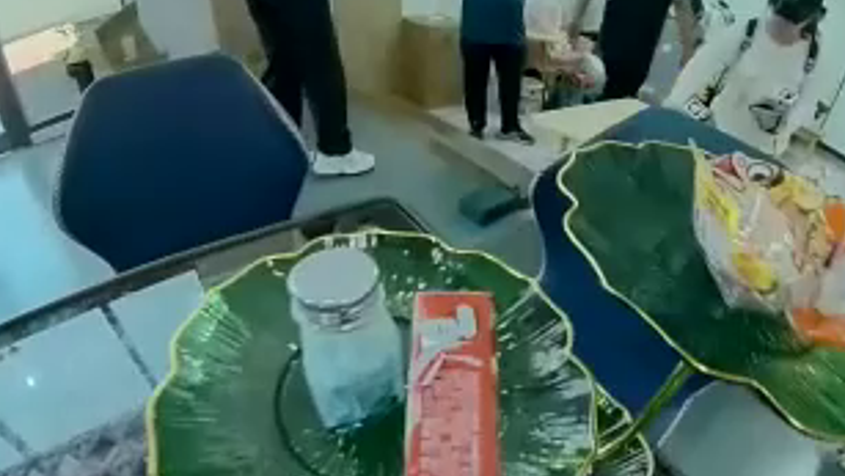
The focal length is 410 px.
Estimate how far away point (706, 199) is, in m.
0.13
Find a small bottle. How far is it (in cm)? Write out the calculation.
Position in the image: (356, 364)
Opposite edges: (300, 346), (393, 323)
Size in the image = √((393 − 300)² + (346 − 323)²) = 96 px
Actual size ≈ 3.7 cm
Depth = focal length × actual size ÷ size in the image = 410 × 3.7 ÷ 96 = 15.8 cm
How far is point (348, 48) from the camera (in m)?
2.96
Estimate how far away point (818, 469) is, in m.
1.03
